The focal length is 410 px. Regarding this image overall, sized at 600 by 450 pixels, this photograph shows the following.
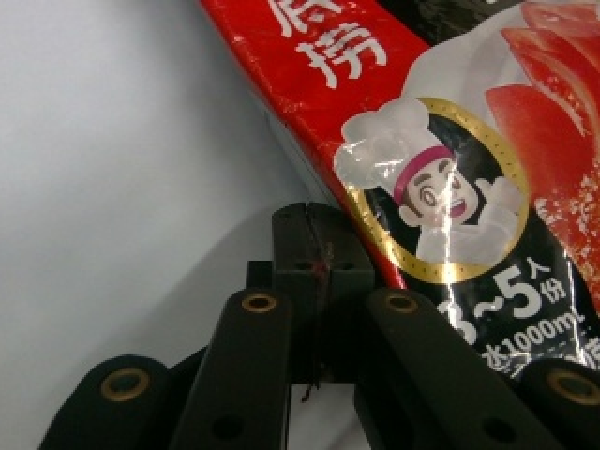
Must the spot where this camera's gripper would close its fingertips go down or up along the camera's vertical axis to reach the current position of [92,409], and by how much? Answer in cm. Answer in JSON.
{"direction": "down", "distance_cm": 1.7}

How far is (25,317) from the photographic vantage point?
0.320 feet

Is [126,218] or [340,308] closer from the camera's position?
[340,308]

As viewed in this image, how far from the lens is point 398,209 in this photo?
0.082 meters

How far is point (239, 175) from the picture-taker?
0.118 meters

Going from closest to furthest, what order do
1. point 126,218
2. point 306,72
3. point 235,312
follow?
point 235,312 → point 306,72 → point 126,218

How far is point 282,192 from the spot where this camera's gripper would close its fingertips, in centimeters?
1.9

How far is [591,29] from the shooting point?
0.098 metres

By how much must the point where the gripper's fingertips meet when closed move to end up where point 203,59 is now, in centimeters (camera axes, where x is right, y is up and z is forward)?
(-3.2, 6.1, 1.4)

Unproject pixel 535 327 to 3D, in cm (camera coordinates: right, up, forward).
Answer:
(4.5, -2.0, 8.1)

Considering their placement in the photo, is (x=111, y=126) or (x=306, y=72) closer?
(x=306, y=72)

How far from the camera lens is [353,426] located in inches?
4.00

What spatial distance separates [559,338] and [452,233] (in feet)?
0.092

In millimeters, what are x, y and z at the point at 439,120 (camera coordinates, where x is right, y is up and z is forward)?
(28, 21, 85)

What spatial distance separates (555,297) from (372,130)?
4.8 centimetres

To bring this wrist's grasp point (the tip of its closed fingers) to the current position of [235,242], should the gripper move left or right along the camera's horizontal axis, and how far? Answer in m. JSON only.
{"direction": "left", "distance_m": 0.019}

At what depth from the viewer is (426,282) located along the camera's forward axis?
8.1 cm

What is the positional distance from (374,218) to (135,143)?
75 millimetres

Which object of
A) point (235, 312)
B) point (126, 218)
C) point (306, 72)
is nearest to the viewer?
point (235, 312)

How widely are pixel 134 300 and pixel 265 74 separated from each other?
0.215 feet

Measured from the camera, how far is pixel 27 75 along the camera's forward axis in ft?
0.386

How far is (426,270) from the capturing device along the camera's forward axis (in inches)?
3.21

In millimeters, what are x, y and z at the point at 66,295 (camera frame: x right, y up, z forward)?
(-61, -18, 101)

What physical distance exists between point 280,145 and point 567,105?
7.0 centimetres

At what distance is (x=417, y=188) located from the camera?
8.2 centimetres

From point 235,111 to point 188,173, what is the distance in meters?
0.025

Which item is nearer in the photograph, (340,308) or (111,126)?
(340,308)
